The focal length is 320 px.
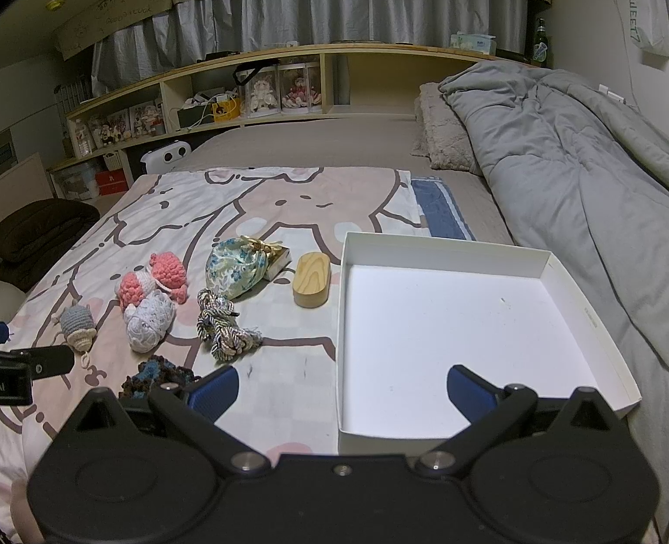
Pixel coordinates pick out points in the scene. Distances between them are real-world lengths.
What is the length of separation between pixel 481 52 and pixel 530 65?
7.65 inches

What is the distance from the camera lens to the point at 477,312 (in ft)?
1.208

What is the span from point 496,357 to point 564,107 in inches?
27.65

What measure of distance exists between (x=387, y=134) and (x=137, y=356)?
3.144ft

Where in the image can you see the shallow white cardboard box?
(551,264)

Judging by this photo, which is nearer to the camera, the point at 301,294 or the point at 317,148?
the point at 301,294

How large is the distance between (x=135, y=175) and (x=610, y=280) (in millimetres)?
1793

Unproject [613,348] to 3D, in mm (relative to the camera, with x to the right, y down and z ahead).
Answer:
(313, 81, 255)

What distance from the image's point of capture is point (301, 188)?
65.5 centimetres

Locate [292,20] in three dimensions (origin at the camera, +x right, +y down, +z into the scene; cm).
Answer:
(-19.9, -114.1, 113.2)

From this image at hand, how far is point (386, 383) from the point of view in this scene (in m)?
0.296

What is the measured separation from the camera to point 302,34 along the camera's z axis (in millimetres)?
1184

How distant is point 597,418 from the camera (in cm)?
5.7

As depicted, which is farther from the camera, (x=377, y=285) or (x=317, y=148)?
(x=317, y=148)

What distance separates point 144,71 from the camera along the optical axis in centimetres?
127.8

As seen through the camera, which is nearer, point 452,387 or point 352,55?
point 452,387

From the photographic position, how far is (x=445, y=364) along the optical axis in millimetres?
310

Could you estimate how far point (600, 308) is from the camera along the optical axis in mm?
308
